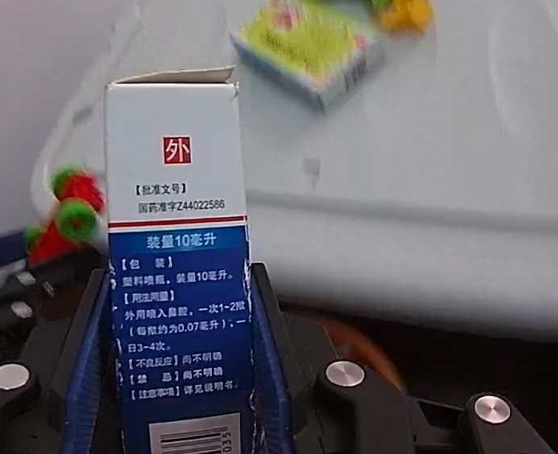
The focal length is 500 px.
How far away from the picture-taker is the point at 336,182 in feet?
1.308

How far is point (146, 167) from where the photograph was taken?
0.298ft

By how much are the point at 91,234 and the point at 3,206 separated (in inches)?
27.60

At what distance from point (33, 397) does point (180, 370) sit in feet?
0.107

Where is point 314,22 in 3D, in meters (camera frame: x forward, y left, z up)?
(0.449, -0.039, 0.194)

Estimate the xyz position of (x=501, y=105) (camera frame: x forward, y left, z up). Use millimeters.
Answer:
(377, -191, 93)

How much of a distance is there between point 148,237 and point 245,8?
52.0cm

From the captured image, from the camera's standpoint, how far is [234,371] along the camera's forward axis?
0.326 ft

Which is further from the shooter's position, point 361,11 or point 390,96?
point 361,11

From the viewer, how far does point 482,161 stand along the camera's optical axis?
14.29 inches

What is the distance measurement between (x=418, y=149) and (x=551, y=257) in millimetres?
140

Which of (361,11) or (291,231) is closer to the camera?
(291,231)

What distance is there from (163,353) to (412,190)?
12.26 inches

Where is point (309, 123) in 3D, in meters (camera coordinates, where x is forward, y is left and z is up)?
(0.435, -0.028, 0.091)

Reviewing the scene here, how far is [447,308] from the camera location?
330mm

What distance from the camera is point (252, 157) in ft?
1.440

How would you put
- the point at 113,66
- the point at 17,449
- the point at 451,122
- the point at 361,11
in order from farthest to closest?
the point at 113,66, the point at 361,11, the point at 451,122, the point at 17,449

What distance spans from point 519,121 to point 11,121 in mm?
785

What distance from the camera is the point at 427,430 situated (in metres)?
0.076

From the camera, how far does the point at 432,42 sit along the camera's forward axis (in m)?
0.430

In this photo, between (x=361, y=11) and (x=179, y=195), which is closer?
(x=179, y=195)

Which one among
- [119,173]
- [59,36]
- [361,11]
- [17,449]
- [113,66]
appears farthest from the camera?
[59,36]

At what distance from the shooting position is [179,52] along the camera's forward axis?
0.542 metres
